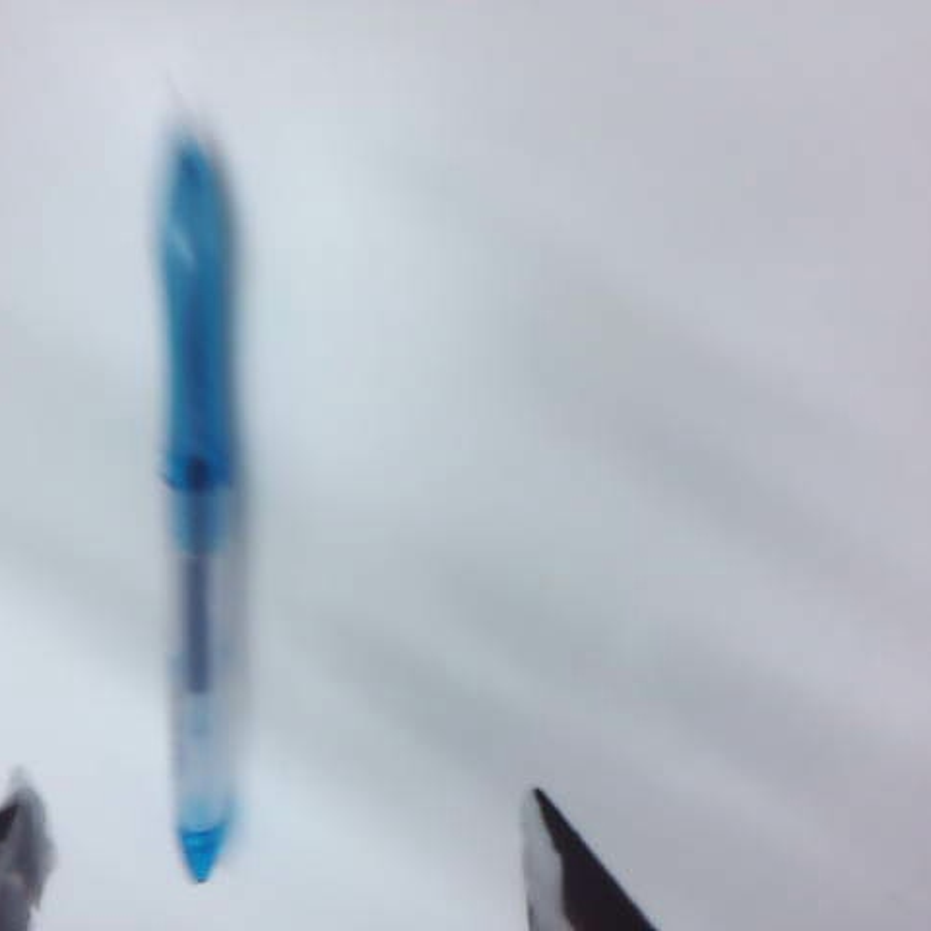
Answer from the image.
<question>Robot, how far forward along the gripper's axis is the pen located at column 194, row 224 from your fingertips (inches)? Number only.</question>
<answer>3.0</answer>
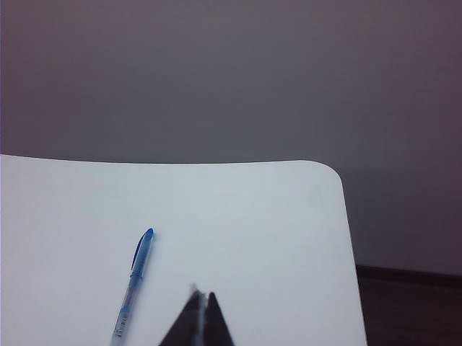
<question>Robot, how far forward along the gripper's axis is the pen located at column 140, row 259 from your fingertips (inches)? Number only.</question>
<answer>7.5</answer>
